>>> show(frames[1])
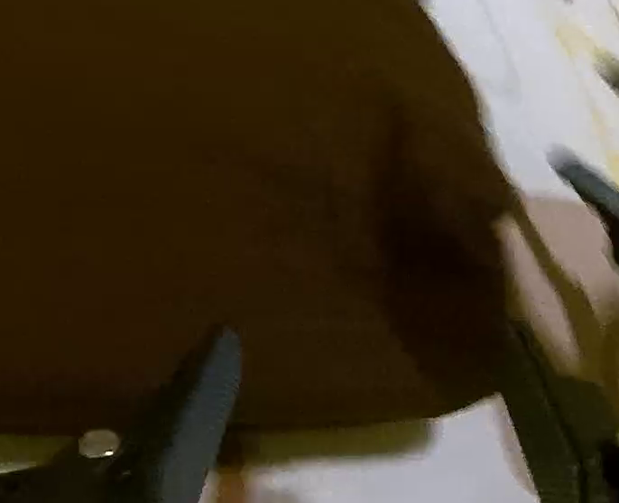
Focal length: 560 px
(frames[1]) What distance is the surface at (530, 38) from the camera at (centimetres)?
39.7 cm
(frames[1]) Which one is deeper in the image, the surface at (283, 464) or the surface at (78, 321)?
the surface at (283, 464)
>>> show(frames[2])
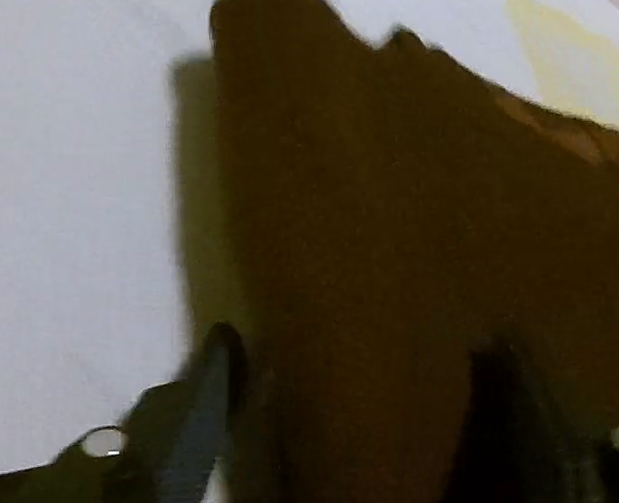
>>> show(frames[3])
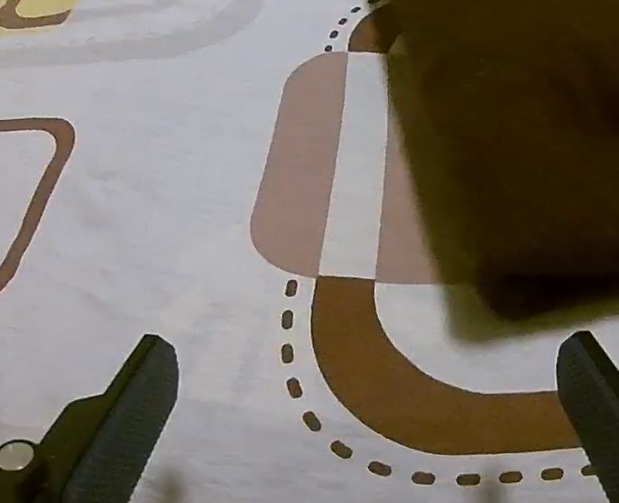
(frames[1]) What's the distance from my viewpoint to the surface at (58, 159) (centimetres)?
14.9 cm
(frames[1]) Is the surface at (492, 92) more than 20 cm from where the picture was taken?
yes
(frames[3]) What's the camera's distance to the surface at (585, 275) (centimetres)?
16.0 cm
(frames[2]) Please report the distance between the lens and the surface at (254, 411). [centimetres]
11.1 cm
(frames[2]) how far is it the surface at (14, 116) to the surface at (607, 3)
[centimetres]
44.4 cm
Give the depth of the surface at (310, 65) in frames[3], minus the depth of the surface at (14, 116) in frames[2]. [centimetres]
10.5 cm
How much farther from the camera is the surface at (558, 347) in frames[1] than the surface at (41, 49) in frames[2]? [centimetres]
14.4 cm
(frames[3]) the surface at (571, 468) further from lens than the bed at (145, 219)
no
